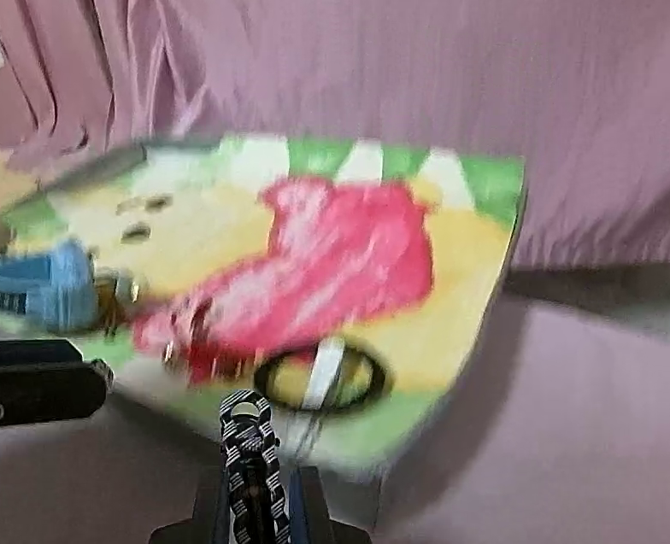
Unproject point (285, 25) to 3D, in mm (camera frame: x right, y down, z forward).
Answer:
(-79, -476, 928)

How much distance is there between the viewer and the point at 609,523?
15.9 centimetres

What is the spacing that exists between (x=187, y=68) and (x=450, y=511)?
3.278 feet

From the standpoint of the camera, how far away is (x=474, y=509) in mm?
170

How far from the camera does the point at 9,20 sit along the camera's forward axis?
1414 millimetres

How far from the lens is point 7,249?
0.961 feet

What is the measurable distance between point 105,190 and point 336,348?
30.3 centimetres

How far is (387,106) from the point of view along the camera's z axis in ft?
3.094

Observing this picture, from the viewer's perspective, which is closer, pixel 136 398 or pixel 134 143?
pixel 136 398

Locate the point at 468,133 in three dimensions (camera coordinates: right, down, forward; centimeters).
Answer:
(24.6, -25.4, 91.5)

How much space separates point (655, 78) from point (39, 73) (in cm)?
178.6

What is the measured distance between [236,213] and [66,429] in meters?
0.205

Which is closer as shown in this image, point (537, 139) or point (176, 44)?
point (537, 139)

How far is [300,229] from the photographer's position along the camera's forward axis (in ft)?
1.121

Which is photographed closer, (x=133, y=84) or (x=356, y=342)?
(x=356, y=342)

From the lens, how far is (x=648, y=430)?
0.192m

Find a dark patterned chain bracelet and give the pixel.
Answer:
[258, 500]

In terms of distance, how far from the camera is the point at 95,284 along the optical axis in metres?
0.250
